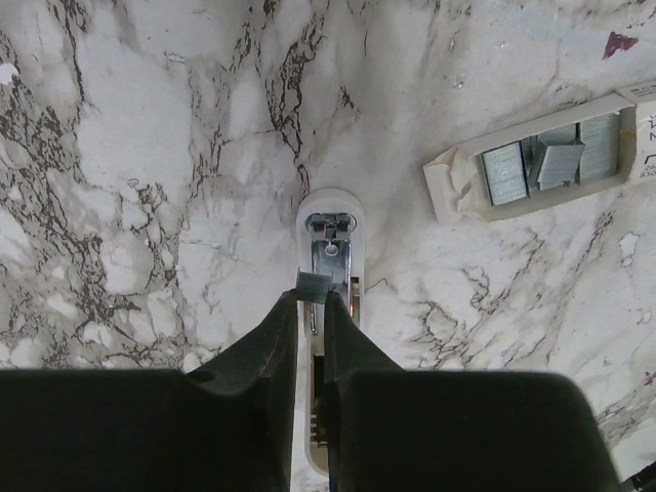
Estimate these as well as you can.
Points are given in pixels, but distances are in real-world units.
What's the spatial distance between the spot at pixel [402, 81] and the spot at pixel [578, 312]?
14.7 cm
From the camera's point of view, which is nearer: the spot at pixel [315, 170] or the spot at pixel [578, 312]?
the spot at pixel [315, 170]
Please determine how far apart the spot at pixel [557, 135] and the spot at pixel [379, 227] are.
7.1 cm
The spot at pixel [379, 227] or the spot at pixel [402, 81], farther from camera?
the spot at pixel [379, 227]
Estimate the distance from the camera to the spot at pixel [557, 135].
13.3 cm
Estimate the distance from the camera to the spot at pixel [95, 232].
17.1 cm
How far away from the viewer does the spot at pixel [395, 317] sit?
20.1 cm
